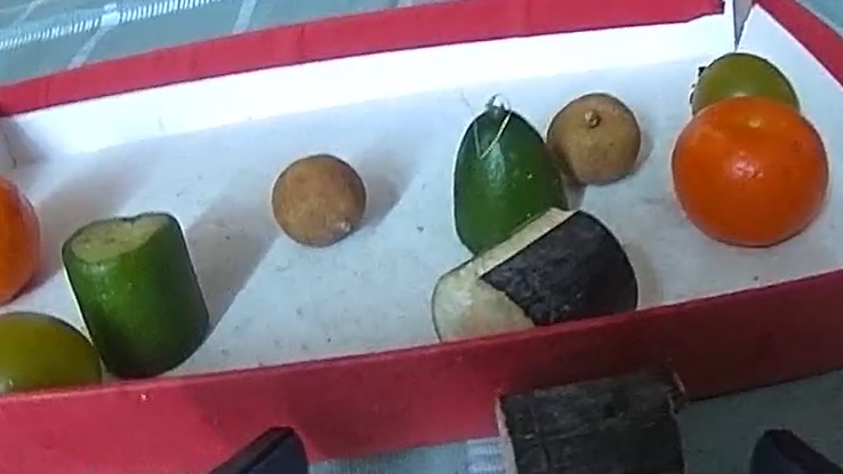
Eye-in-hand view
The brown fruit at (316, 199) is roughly 0.026 m across.
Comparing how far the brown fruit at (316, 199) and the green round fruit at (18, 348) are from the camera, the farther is the brown fruit.
